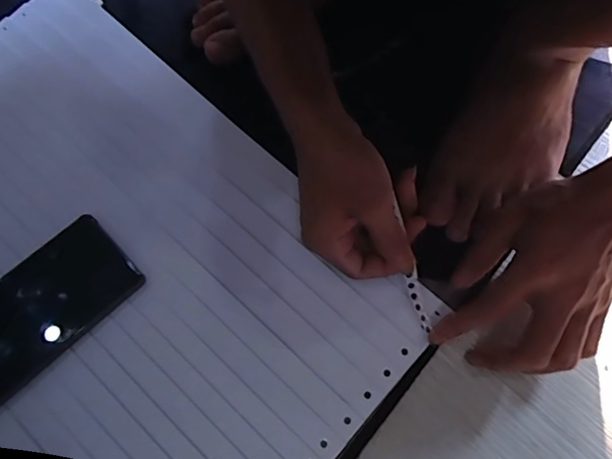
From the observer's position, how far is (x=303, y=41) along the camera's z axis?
331 millimetres

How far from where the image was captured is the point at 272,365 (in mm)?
353

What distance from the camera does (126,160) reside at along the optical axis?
40.0cm

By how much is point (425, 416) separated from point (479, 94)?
0.260 meters

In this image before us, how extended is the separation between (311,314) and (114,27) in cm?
32.9

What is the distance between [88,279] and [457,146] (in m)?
0.316

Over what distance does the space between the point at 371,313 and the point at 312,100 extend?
164 millimetres

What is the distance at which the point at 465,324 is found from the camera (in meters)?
0.345

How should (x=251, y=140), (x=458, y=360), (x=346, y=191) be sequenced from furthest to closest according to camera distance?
(x=251, y=140), (x=458, y=360), (x=346, y=191)

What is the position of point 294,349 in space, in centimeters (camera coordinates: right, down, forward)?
(-0.9, 9.0, 35.8)

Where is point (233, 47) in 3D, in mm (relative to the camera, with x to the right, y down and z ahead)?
(-66, -164, 424)

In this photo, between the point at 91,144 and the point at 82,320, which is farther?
the point at 91,144

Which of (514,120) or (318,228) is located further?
(514,120)

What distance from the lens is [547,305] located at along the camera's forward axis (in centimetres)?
32.3

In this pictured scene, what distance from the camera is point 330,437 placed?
34.1 centimetres

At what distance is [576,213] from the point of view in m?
0.329

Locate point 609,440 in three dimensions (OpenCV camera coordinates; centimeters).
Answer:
(21.7, 15.1, 36.0)

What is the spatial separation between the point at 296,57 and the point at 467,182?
0.554 feet

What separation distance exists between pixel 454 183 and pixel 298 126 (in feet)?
0.467

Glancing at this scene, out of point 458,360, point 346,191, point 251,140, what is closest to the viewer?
point 346,191

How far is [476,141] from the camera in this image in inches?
15.35

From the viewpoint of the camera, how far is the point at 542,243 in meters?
0.329

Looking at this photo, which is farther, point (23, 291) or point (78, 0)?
point (78, 0)
